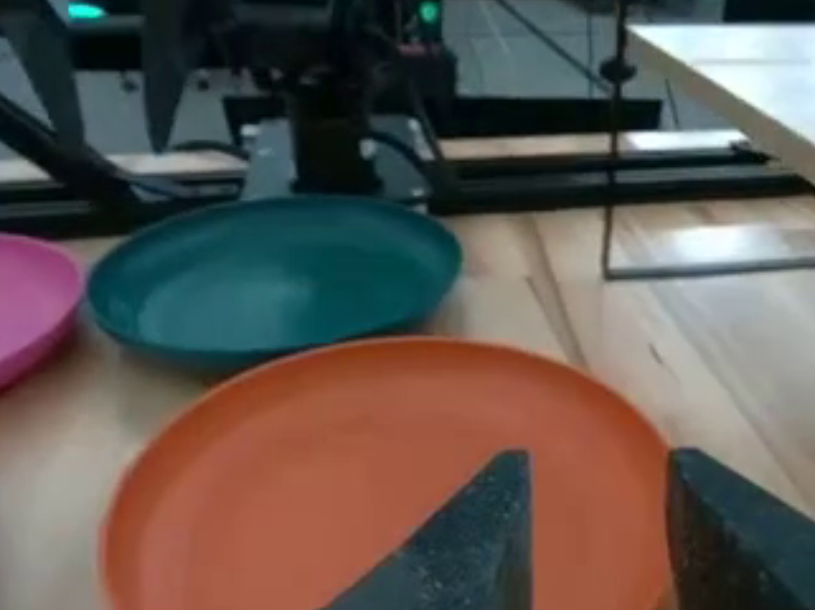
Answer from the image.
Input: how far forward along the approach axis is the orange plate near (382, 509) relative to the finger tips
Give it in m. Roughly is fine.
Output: 0.18 meters
